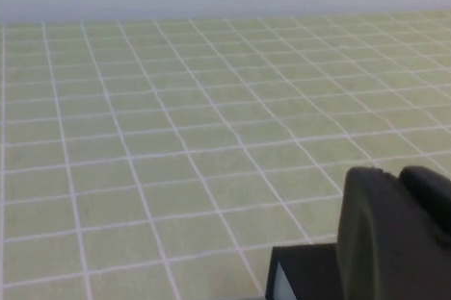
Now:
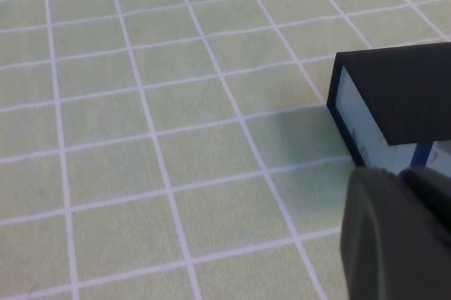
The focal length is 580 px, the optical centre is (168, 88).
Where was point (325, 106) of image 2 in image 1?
[263, 297]
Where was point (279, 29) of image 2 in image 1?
[223, 214]
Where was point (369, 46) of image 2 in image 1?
[305, 236]
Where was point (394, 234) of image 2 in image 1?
on the gripper
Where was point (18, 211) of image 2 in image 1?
out of view
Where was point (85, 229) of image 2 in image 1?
out of view
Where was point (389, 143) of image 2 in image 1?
out of view
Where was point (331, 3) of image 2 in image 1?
[271, 190]
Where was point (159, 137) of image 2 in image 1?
out of view
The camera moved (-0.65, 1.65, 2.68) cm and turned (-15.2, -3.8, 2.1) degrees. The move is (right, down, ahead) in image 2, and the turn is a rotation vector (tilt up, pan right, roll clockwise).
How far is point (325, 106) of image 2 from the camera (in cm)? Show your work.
Match in image 1: (263, 297)
Lens distortion: small
With the camera's turn undone = (263, 297) rotated by (15.2, 3.8, -2.1) degrees = (301, 132)
Disparity in y = 132 - 106 = 26 px
Pixels from centre = 132 - 88 = 44 px
Depth = (focal length × move down - pixels from centre × move ahead) / disparity = (580 × 1.65 - 44 × 2.68) / 26 = (957 - 117.92) / 26 = 839.08 / 26 = 32.3 cm
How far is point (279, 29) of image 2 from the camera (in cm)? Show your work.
Match in image 1: (223, 214)
Lens distortion: small
With the camera's turn undone = (223, 214) rotated by (15.2, 3.8, -2.1) degrees = (262, 56)
Disparity in y = 56 - 29 = 27 px
Pixels from centre = 56 - 88 = -32 px
Depth = (focal length × move down - pixels from centre × move ahead) / disparity = (580 × 1.65 - (-32) × 2.68) / 27 = (957 - (-85.76)) / 27 = 1042.76 / 27 = 38.6 cm
